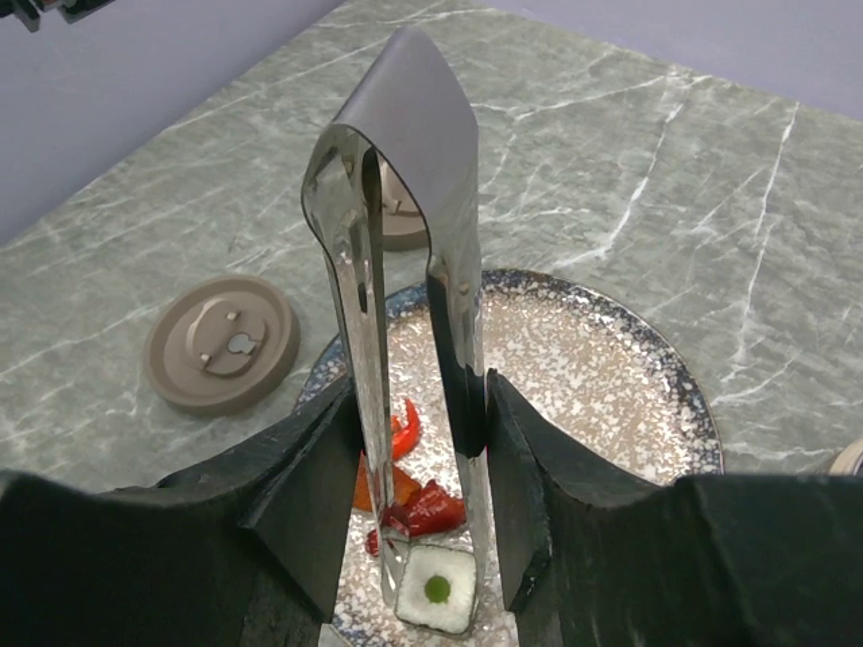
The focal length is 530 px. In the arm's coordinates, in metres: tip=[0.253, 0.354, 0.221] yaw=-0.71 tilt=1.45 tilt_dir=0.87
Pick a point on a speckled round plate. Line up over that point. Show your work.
Speckled round plate: at (607, 364)
Spot straight below the gripper: (422, 386)
Gap right in the image ≈ 0.095 m
Gap up in the image ≈ 0.108 m
Image right, in the arm's axes = (cos(yaw), sin(yaw)) = (cos(-0.71), sin(-0.71)) = (0.758, -0.652)
Image up, in the arm's axes = (-sin(yaw), cos(yaw)) = (0.652, 0.758)
Move = gap right × image right + gap up × image up = 0.095 × (0.758, -0.652) + 0.108 × (0.652, 0.758) = (0.142, 0.020) m
New position = tip + move = (0.253, 0.354) + (0.142, 0.020) = (0.395, 0.374) m
Distance to move = √(0.142² + 0.020²) = 0.143 m
Lined up to begin with (within 0.02 m)? 0.143 ≥ 0.02, so no
